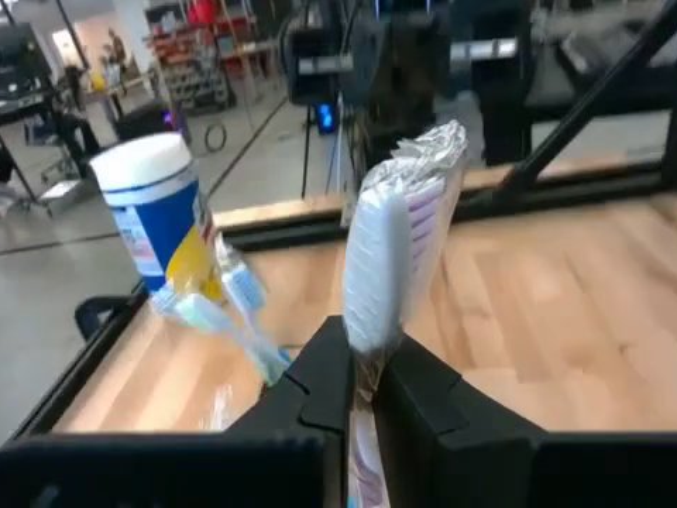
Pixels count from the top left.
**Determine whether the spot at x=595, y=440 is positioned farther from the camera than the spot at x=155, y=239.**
no

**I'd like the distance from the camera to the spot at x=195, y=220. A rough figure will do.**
Looks like 20 inches.

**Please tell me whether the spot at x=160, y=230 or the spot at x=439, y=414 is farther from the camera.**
It would be the spot at x=160, y=230.

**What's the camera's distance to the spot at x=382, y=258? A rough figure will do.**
3 inches.

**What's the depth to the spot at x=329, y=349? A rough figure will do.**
It's 3 inches away.

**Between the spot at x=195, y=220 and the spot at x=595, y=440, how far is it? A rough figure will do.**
My estimate is 20 inches.

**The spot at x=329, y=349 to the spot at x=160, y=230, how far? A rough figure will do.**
Roughly 18 inches.

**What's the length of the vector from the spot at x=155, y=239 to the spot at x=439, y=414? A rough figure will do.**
Best guess: 19 inches.

